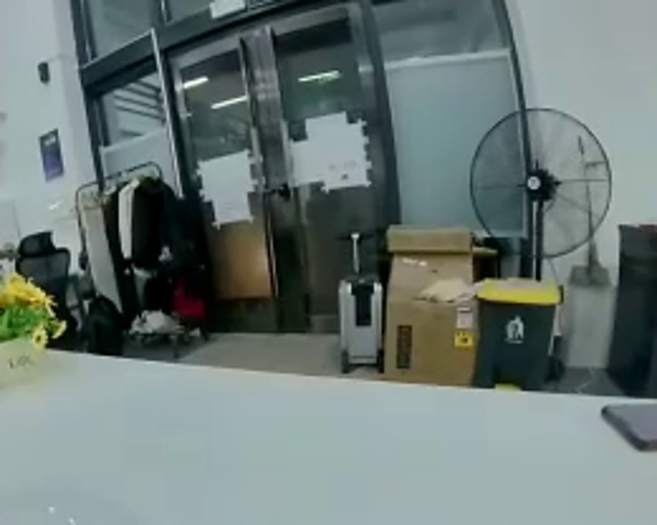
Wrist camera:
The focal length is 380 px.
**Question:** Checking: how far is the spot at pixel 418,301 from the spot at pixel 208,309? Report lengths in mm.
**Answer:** 1972mm

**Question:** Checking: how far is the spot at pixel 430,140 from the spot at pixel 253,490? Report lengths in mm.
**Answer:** 2823mm

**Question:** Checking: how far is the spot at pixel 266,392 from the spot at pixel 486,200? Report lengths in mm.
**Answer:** 2648mm

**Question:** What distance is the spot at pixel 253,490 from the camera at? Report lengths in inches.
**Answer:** 10.5in

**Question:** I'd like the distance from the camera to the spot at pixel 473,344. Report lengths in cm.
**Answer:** 200.2cm

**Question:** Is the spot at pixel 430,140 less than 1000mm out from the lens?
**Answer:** nope

